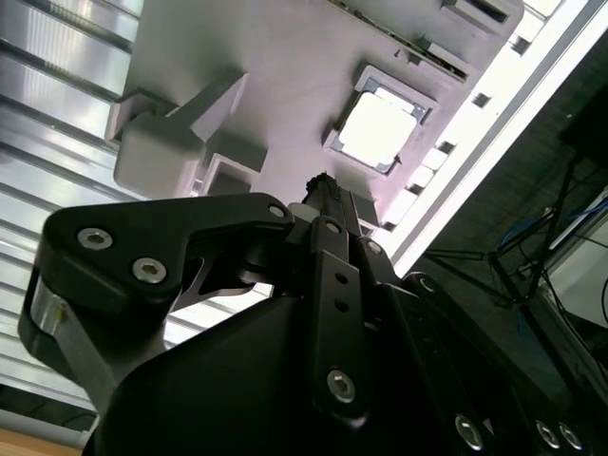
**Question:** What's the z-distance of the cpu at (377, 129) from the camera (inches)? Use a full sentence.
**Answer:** Measured from the camera, the cpu at (377, 129) is 10.1 inches away.

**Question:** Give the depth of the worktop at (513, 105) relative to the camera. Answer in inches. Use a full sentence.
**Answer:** The camera sees the worktop at (513, 105) at a depth of 10.5 inches.

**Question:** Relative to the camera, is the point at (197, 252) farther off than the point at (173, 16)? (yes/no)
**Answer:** No

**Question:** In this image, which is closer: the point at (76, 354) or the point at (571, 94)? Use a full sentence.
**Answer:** The nearer to the camera, of the point at (76, 354) and the point at (571, 94), is the point at (76, 354).

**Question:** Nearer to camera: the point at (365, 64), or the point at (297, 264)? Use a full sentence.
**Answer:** Weighing the point at (365, 64) against the point at (297, 264) for camera distance, the nearer is the point at (297, 264).

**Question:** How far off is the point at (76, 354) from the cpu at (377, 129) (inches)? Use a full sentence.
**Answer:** The real-world distance between the cpu at (377, 129) and the point at (76, 354) is approximately 8.9 inches.

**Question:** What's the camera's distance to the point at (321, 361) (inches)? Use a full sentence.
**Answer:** From where the picture was taken, the point at (321, 361) is about 2.7 inches away.

